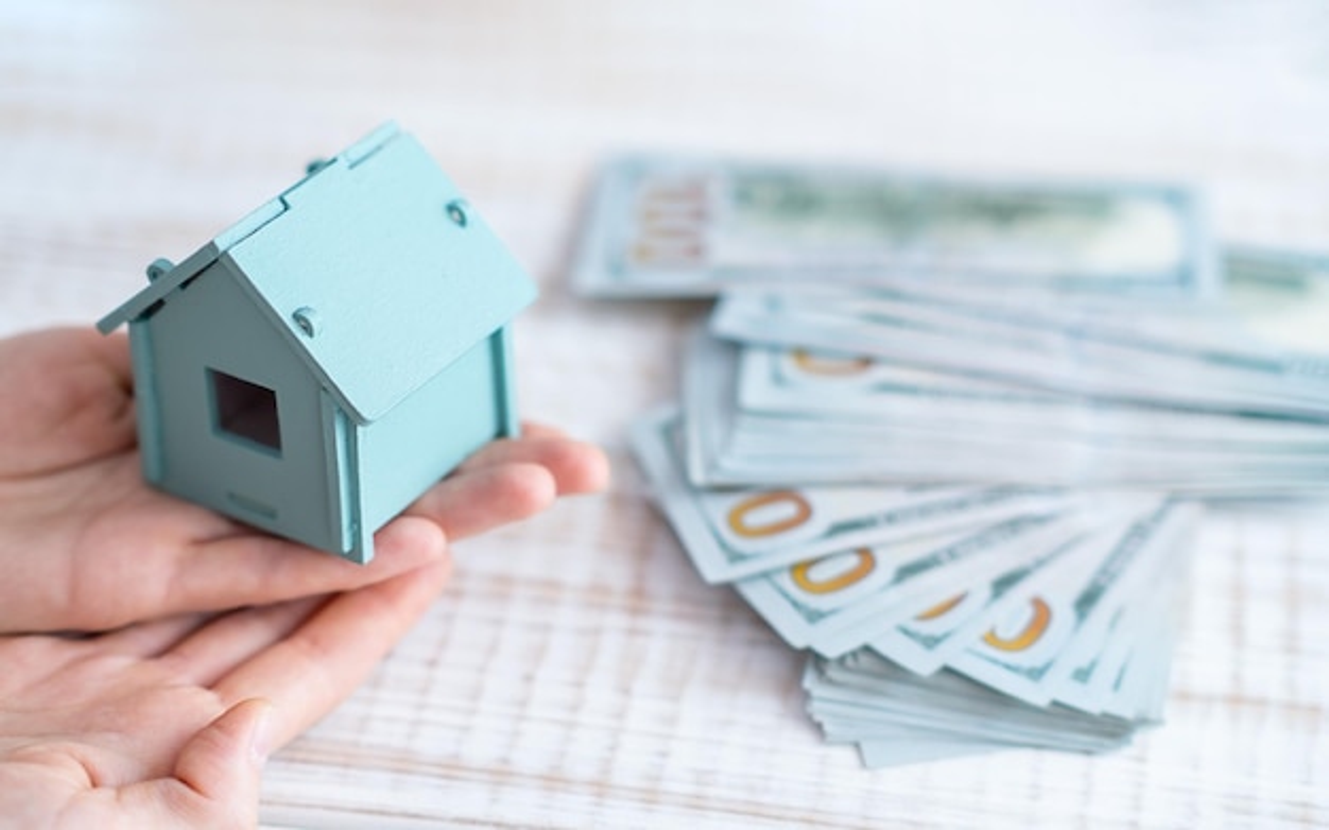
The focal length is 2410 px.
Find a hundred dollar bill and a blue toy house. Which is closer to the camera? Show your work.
Hundred dollar bill: pixel (879, 232), depth ≈ 59.3 cm
Blue toy house: pixel (328, 351), depth ≈ 42.6 cm
Comparison: 42.6 < 59.3
Closer: blue toy house
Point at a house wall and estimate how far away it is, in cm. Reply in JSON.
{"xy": [217, 453], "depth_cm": 45.8}
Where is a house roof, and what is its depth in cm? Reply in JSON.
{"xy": [366, 270], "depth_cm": 43.7}
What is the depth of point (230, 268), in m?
0.42
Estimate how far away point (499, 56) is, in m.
0.68
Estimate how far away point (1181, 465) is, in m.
0.52
